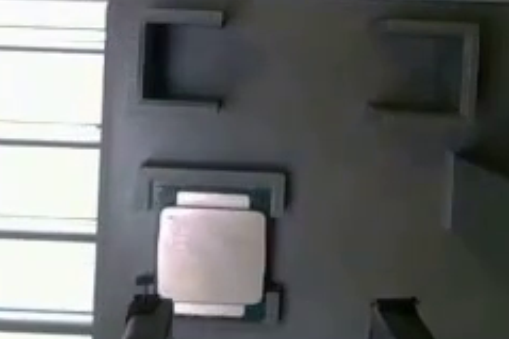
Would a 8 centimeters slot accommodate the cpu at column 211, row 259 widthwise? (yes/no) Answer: yes
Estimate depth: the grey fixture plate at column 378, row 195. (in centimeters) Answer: That's 34.4 centimeters.
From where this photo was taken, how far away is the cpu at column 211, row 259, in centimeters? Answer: About 33.0 centimeters from the camera.
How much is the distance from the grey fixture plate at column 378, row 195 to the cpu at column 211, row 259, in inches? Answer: I'd say 2.9 inches.
